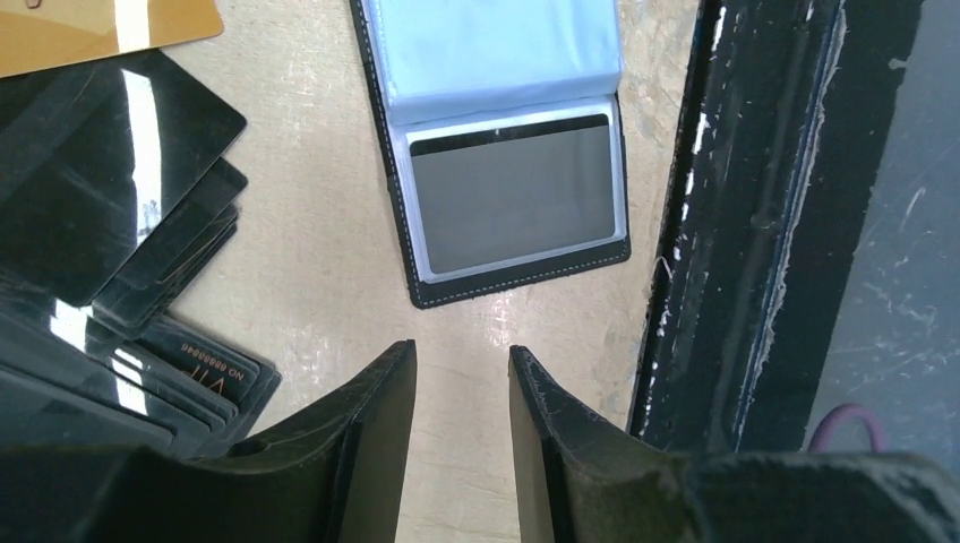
(1) Robot, is the gold VIP card under 110 mm from your finger tips? True or false?
Solution: false
